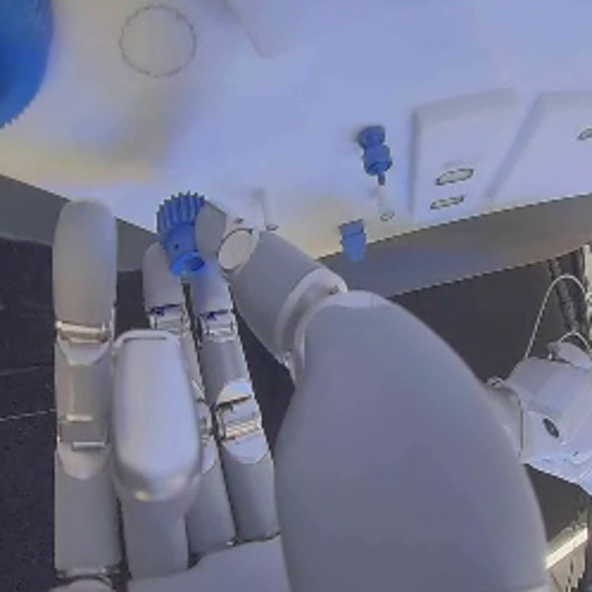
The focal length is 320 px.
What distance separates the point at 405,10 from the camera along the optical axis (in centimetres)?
8.5

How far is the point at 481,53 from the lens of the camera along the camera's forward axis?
104mm

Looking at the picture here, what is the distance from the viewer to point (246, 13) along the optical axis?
7.5 centimetres

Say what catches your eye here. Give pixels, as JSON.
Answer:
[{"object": "small blue toothed gear", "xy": [181, 229]}]

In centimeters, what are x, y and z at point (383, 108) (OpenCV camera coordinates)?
(4.0, -6.9, 13.6)

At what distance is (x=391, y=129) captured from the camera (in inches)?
6.01

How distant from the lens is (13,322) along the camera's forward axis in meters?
0.51

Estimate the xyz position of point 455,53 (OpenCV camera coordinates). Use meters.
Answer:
(0.061, -0.077, 0.105)

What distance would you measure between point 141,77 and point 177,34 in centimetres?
1.9

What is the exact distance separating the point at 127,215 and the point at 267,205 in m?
0.08

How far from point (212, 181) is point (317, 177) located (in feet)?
0.20

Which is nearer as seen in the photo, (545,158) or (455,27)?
(455,27)

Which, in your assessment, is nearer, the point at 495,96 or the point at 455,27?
the point at 455,27

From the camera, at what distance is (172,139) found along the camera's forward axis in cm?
12.8

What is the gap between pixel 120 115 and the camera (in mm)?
105

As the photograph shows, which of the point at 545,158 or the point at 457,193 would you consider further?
the point at 457,193

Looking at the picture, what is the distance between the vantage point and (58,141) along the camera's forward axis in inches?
4.07

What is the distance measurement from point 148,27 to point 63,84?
0.113ft
